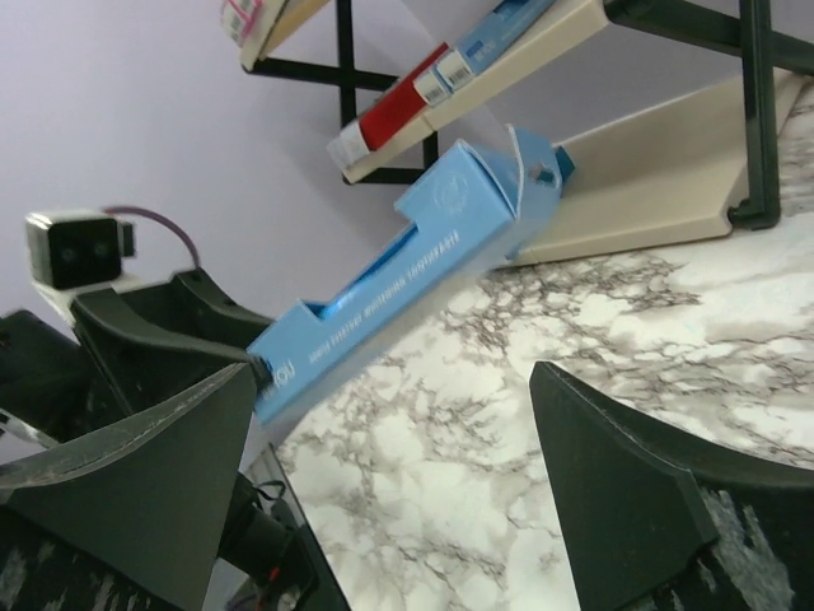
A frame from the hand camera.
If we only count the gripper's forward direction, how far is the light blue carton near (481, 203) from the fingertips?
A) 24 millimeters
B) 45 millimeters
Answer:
B
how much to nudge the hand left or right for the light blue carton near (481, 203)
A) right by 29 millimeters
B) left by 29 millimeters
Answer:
A
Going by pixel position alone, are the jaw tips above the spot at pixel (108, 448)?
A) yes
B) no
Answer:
A
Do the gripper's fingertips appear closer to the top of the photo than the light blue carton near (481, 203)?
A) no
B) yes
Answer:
A
